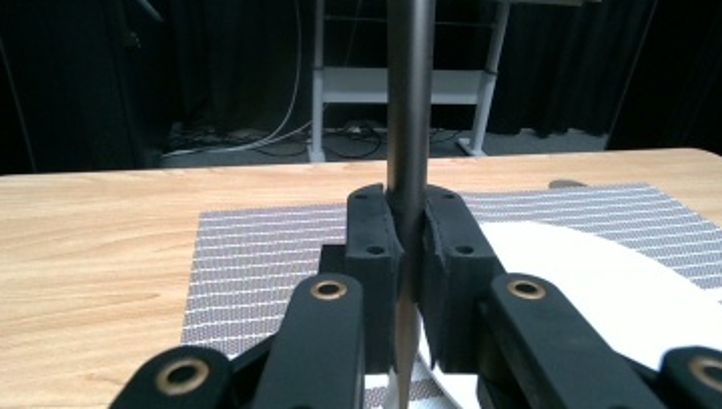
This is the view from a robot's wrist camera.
What depth does the camera see the dark handle near (410, 79) at? Spell it out. -> Nine centimetres.
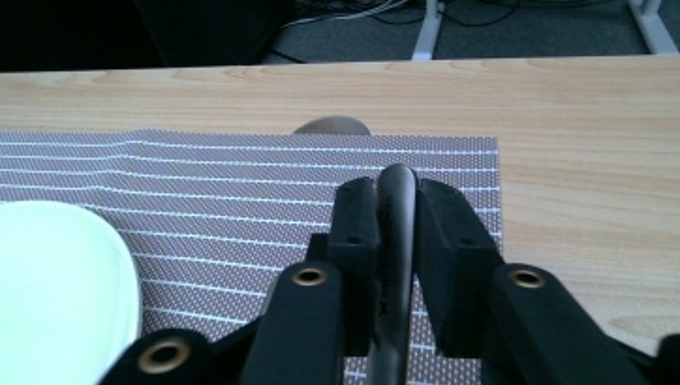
What depth does the camera see the slim metal handle near (395, 243) at? Spell it out. -> Nine centimetres.
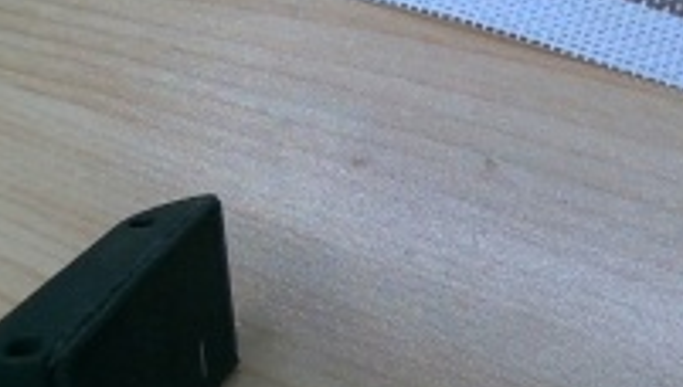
What depth does the camera see point (389, 140) at? Spell it out. -> Twelve centimetres.
